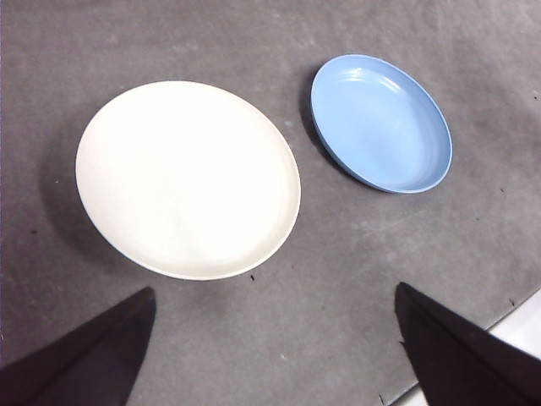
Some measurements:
[request] Left or right of the claw is the pale strip near (507,326)? Tell me briefly.
[reply] Confirmed: right.
[request] Find the left/right offset of the blue plate near (381,123) relative to the tips of the gripper. (Unit: metres) Round it. Tell me briefly.
[reply] Estimate: 0.14 m to the right.
[request] Checking alignment with the white plate near (187,178): does the arm go left or right? Tell me briefly.
[reply] Going by the photo, left.
[request] How far does the arm still need to advance before the fingertips are even with the blue plate near (381,123) in metres? Round it. Tell me briefly.
[reply] The blue plate near (381,123): 0.40 m.
